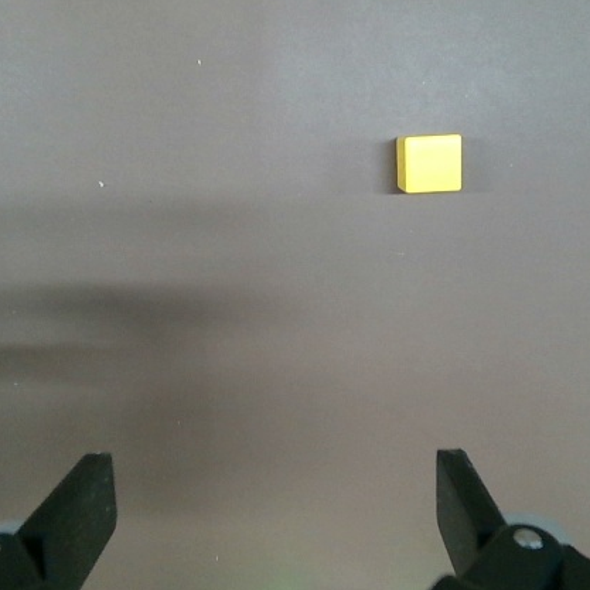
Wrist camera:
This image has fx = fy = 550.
**Question:** To grab the block near column 429, row 164, do I steer left or right?
**Answer:** Looks like right.

**Question:** If the hand keeps moving straight where it points, how far until the fingertips are level with the block near column 429, row 164 (inches)? No need to be exact.
**Answer:** 13in more.

**Question:** camera view, up or down, to get the fingers pointed at the block near column 429, row 164
**Answer:** It has to go up to point at the block near column 429, row 164.

